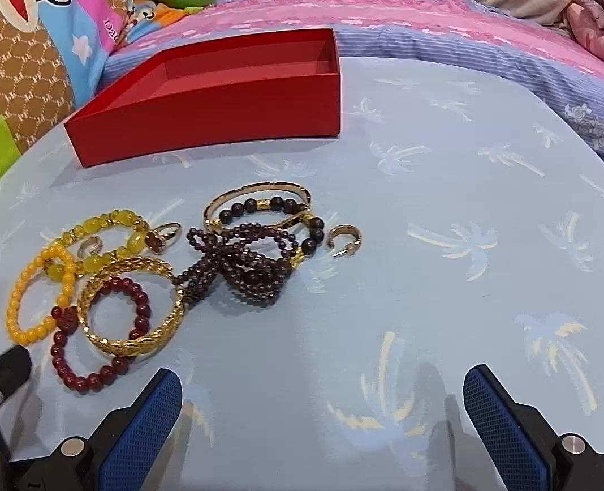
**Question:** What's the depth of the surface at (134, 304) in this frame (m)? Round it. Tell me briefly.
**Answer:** In this image, the depth of the surface at (134, 304) is roughly 0.16 meters.

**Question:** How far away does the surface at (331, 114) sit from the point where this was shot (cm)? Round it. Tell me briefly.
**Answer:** From the lens, the surface at (331, 114) is about 25 centimeters away.

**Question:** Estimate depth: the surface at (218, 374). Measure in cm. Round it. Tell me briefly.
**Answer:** The surface at (218, 374) has a depth from the camera of 13 centimeters.

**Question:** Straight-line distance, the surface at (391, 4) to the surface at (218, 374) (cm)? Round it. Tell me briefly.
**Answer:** Going straight from the surface at (391, 4) to the surface at (218, 374) covers 97 centimeters.

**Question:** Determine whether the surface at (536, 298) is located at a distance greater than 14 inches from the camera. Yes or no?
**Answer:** No

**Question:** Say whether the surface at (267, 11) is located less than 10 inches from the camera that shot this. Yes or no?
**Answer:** No

